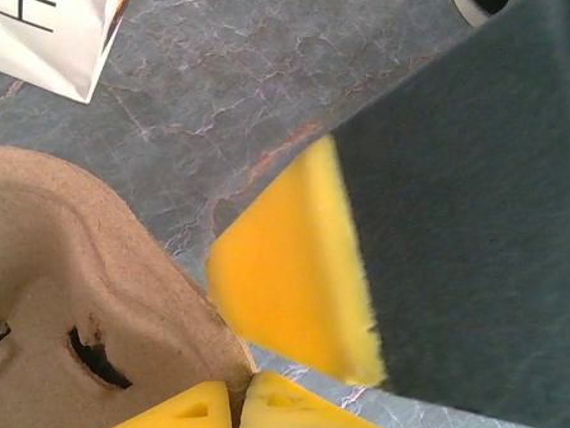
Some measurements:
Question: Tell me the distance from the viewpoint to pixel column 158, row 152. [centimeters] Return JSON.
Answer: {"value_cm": 21}

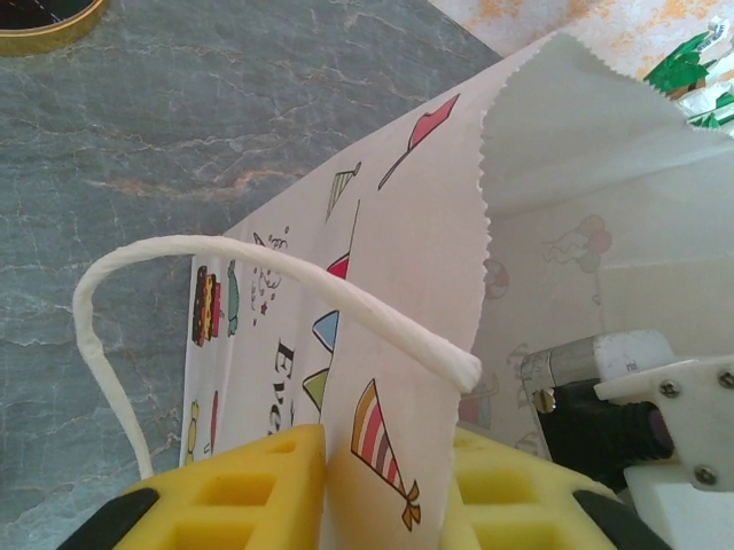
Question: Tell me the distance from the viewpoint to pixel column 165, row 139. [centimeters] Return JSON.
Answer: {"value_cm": 31}

